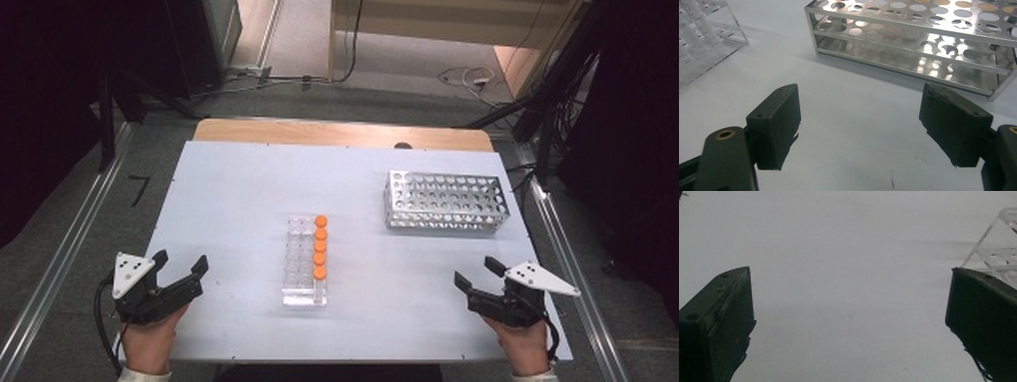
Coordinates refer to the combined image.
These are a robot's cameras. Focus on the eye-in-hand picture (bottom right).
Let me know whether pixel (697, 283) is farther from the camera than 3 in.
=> yes
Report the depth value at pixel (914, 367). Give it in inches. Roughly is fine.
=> 8
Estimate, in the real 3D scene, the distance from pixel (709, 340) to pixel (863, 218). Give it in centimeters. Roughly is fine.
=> 27
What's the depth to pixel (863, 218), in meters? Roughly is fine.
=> 0.32
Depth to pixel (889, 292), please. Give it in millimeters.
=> 242
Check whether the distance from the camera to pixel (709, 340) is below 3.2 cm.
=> no
